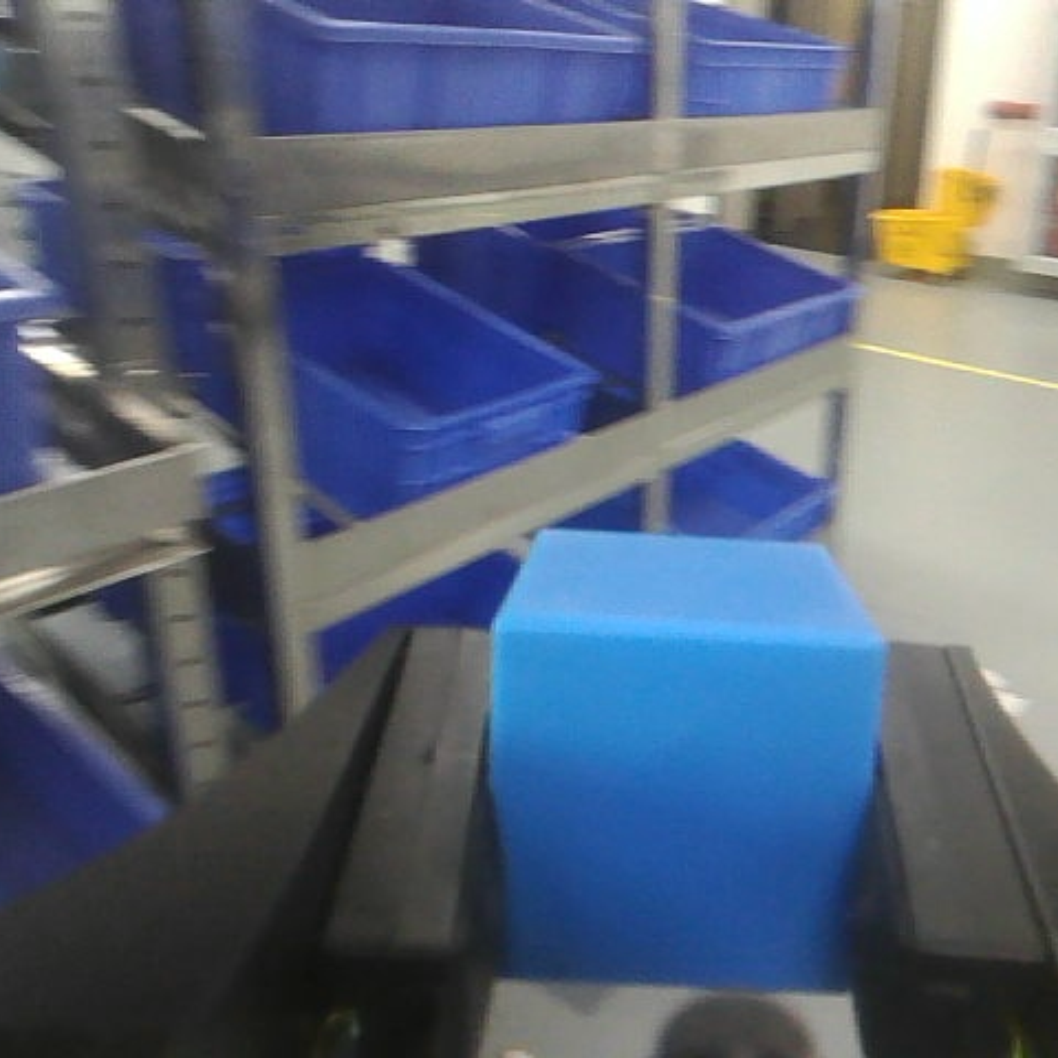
Measured across, the blue block comes to 3.3cm.
The camera sees the blue block at a depth of 9.3cm.
